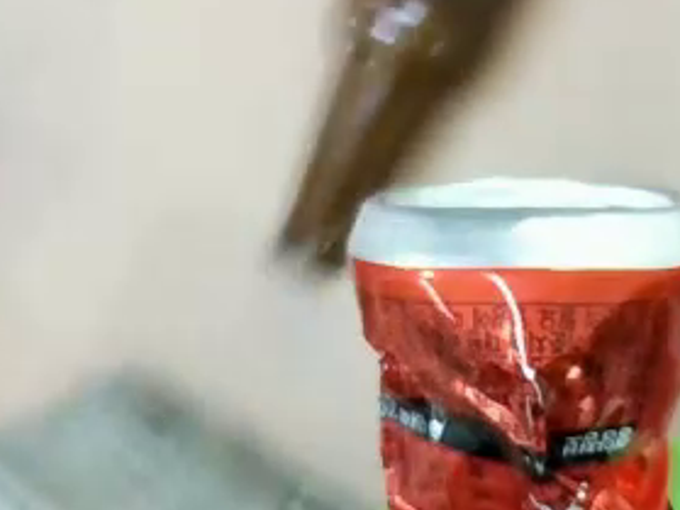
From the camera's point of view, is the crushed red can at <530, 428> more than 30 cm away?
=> no
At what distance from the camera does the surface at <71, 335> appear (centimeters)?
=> Approximately 36.7 cm.
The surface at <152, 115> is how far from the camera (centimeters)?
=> The surface at <152, 115> sits about 34.9 cm away.
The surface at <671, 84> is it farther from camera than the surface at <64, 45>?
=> no
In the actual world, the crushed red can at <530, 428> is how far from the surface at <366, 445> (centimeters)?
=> Approximately 21.7 cm.
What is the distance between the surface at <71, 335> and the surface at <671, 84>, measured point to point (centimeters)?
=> Looks like 25.7 cm.
